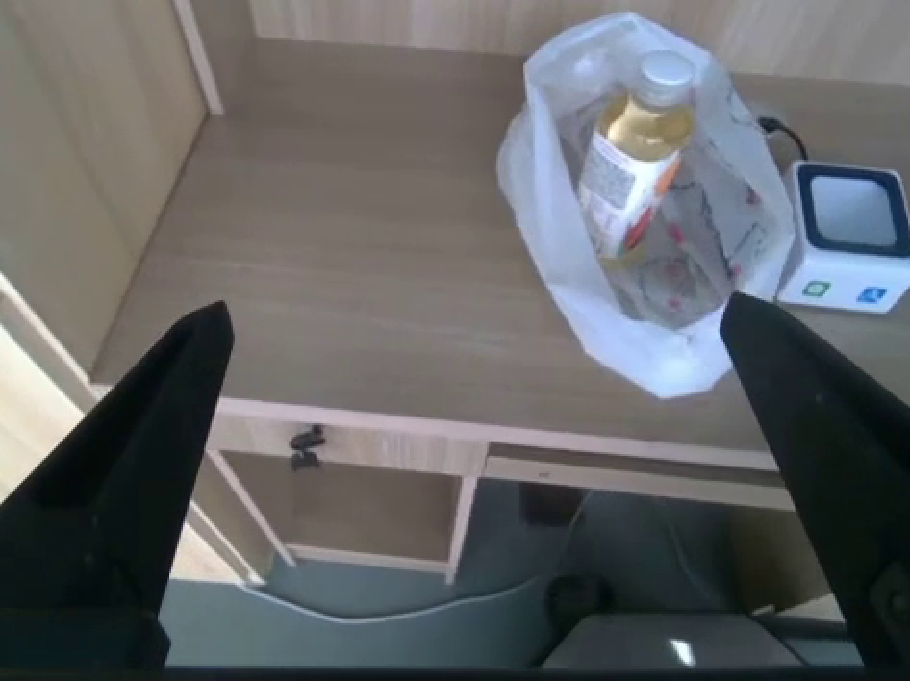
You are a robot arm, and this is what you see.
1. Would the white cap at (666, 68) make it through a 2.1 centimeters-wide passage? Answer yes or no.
no
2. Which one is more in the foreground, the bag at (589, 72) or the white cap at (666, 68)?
the white cap
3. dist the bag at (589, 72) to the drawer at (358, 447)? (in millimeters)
368 millimeters
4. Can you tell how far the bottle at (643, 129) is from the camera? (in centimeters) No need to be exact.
44 centimeters
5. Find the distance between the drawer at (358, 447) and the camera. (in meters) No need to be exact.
0.55 meters
